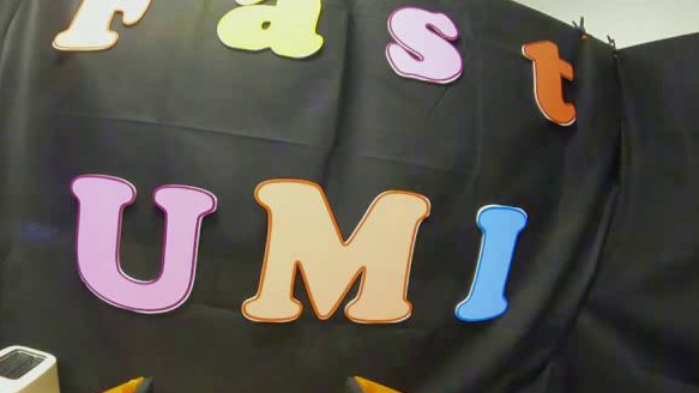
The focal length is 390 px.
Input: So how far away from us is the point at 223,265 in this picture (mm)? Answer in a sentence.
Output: I'd say 652 millimeters.
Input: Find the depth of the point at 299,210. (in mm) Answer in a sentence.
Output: I'd say 676 millimeters.
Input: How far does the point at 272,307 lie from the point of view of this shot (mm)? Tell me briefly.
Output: About 654 millimeters from the camera.
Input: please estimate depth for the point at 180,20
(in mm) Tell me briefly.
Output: Maybe 672 millimeters.
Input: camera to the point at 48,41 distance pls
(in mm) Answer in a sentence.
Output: That's 584 millimeters.
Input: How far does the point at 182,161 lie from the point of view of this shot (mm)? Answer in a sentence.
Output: Its depth is about 648 millimeters.
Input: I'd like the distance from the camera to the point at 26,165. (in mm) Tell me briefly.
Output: Approximately 561 millimeters.
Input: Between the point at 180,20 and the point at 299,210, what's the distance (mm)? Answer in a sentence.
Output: They're about 518 millimeters apart.
